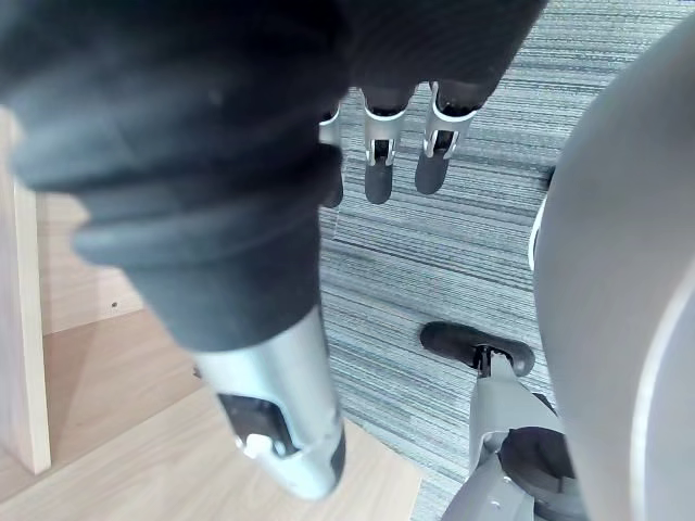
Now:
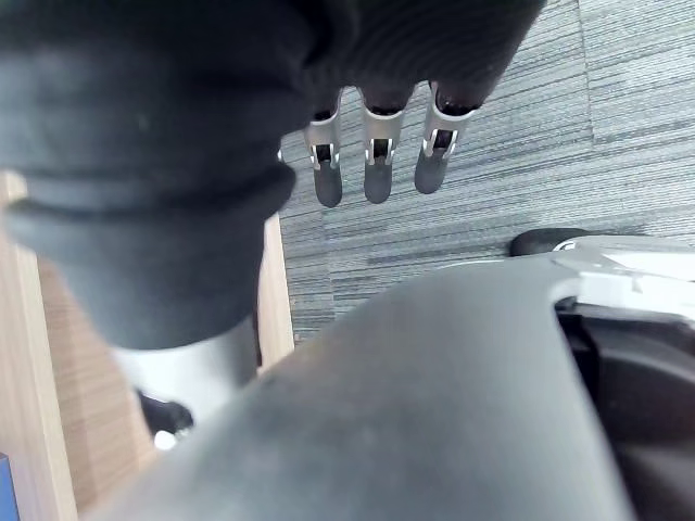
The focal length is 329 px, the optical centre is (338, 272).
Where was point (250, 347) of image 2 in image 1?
on the gripper
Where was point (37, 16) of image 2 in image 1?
on the gripper
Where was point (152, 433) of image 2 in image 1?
on the gripper
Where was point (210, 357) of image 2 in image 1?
moved
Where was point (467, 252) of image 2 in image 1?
[505, 165]
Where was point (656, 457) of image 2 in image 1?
out of view
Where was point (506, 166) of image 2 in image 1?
[587, 79]
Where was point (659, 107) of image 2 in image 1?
out of view
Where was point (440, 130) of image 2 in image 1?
on the gripper
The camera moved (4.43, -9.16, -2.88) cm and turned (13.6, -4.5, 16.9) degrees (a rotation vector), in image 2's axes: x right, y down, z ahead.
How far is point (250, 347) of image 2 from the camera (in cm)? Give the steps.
Same point in image 1: it moves with the camera, so can't triangulate
Estimated depth ≈ 8.0 cm
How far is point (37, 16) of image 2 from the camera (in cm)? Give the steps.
Same point in image 1: it moves with the camera, so can't triangulate
Estimated depth ≈ 3.6 cm
